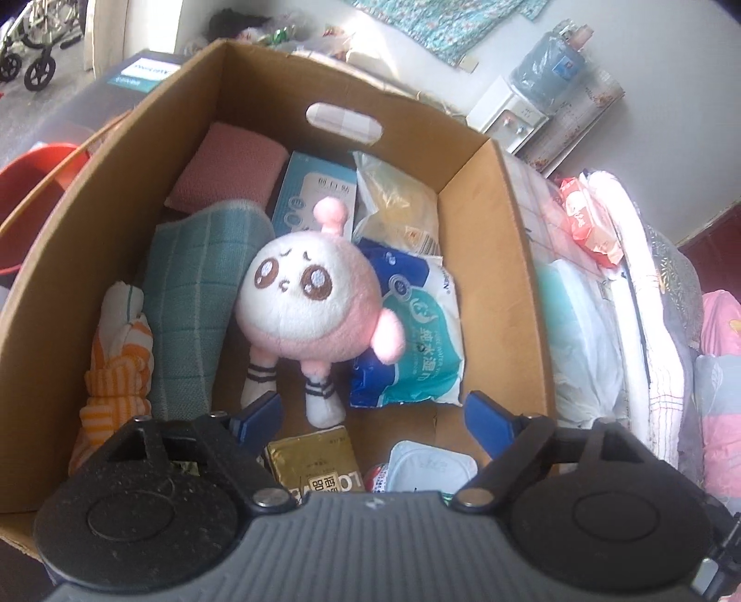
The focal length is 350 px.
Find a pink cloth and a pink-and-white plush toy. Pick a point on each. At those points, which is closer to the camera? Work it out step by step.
Pink cloth: at (235, 161), depth ≈ 26.4 cm
Pink-and-white plush toy: at (310, 306), depth ≈ 19.1 cm
Depths: 19.1 < 26.4
Answer: pink-and-white plush toy
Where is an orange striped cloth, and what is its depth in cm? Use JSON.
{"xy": [119, 375], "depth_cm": 15.3}
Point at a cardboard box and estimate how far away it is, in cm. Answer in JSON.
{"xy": [93, 241], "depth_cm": 14.2}
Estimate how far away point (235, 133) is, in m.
0.274
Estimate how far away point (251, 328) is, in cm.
20.3
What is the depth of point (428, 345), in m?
0.250
